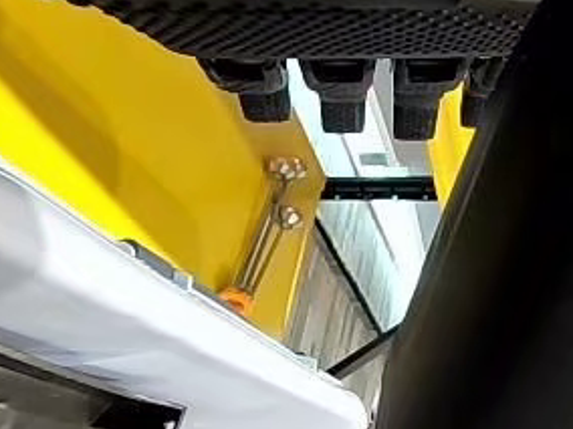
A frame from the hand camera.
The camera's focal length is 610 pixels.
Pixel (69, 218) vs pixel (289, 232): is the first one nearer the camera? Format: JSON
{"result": true}

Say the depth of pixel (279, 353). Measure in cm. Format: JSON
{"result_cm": 31}

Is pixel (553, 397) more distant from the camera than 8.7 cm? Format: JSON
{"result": false}

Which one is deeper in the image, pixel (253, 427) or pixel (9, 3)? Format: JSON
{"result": "pixel (9, 3)"}

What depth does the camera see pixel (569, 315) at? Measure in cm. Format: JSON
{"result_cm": 6}

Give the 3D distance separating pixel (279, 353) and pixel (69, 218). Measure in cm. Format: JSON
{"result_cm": 16}

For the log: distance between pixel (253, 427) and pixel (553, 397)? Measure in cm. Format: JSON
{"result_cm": 31}

